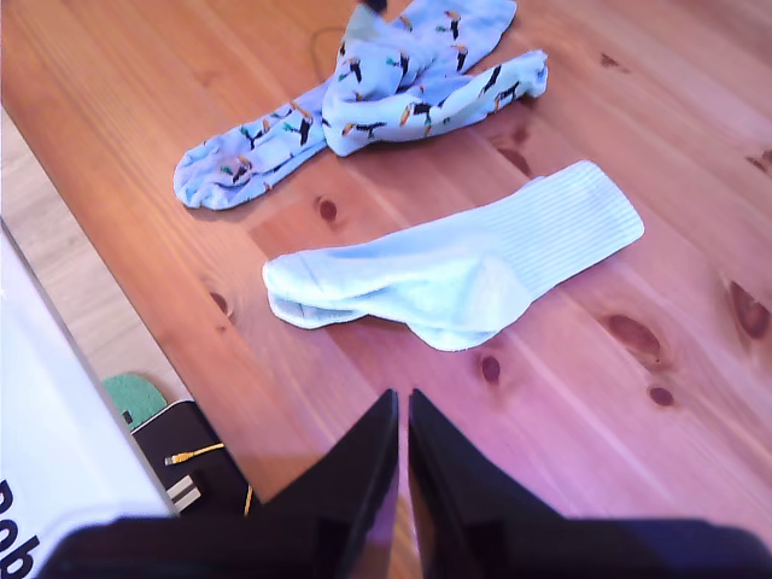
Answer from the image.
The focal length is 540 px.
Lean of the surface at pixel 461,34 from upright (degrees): 85
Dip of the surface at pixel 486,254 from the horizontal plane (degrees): 29
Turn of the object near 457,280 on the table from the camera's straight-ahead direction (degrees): 65
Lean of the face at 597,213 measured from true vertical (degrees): 69
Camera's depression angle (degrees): 64
